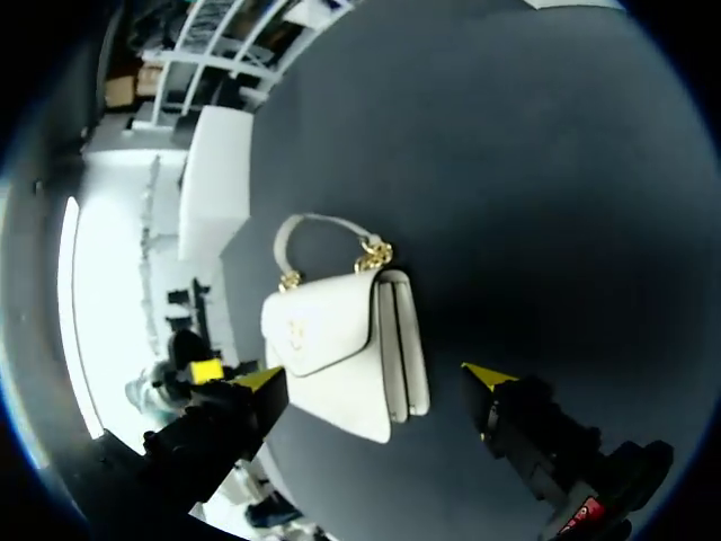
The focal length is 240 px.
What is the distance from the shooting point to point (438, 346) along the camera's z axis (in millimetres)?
184

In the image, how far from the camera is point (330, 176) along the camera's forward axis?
262 mm

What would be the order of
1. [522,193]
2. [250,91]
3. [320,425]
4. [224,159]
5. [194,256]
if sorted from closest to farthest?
[522,193] → [320,425] → [224,159] → [194,256] → [250,91]

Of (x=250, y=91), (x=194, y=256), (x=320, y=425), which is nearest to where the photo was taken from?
(x=320, y=425)

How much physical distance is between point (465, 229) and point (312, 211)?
19.6 cm

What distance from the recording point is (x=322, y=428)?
1.042 feet

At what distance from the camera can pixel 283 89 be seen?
1.177ft

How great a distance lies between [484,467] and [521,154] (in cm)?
25.9

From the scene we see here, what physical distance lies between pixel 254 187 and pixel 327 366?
1.347ft

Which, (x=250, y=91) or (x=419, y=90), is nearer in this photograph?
(x=419, y=90)

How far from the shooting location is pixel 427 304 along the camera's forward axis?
0.189 metres

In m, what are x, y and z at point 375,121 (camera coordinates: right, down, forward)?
(0.004, -0.166, 0.211)

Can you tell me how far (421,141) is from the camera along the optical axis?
0.591 feet

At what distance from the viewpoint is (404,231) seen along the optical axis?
200 millimetres

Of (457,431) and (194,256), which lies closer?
(457,431)

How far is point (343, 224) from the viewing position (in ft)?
0.805

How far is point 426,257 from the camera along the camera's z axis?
188mm

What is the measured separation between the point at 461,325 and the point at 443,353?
1.15 inches

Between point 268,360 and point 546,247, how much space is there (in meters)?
0.321

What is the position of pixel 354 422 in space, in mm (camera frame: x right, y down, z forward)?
(-15, 119, 174)

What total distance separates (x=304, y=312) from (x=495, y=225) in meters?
0.174

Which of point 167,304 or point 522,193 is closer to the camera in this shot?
point 522,193

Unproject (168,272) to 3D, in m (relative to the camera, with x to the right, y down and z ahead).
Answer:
(-2.101, -0.079, 1.799)
